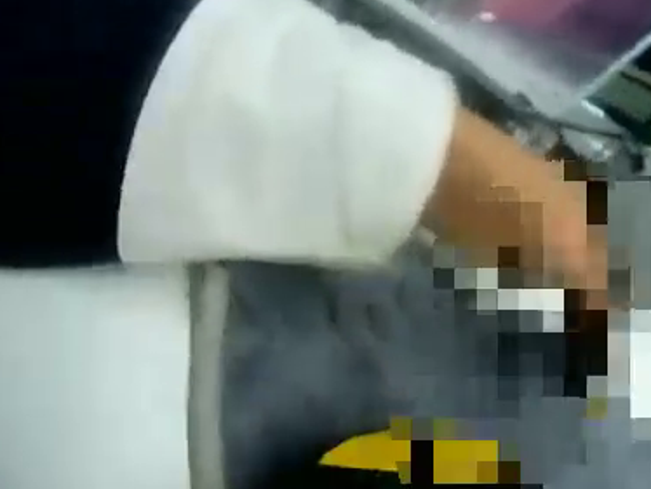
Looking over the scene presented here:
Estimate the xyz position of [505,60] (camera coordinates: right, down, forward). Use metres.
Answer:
(0.168, -0.189, 0.303)

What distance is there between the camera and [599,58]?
212mm

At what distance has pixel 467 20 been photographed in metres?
0.393

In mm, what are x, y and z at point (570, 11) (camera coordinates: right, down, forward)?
(229, -246, 258)

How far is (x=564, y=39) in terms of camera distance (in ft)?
0.824

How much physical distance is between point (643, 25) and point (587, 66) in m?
0.075

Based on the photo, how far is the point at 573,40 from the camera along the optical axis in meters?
0.242

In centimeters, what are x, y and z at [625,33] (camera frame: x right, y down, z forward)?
(23.8, -18.8, 19.6)

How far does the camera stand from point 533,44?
11.15 inches

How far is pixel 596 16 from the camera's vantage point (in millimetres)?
228

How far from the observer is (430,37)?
192 mm

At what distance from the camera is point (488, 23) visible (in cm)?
35.6

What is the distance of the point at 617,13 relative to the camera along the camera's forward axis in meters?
0.208
